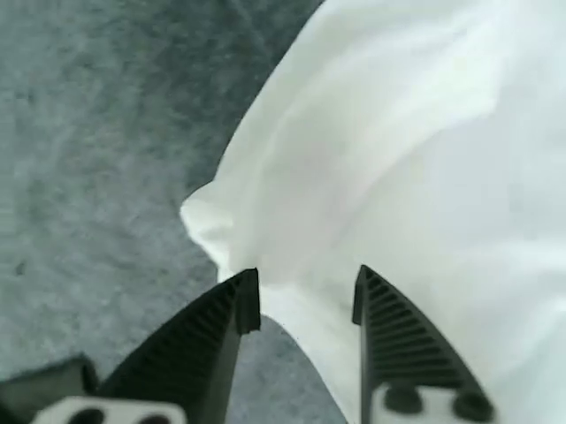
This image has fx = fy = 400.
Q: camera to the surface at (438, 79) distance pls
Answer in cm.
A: Estimated at 14.2 centimetres.
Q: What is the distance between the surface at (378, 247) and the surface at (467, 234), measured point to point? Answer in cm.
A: It's about 3.4 centimetres.
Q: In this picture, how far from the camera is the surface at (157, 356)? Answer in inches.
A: I'd say 3.6 inches.
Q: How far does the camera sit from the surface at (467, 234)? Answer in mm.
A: Around 155 millimetres.
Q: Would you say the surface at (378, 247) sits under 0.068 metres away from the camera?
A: No
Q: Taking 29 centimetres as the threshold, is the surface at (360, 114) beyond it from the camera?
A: No
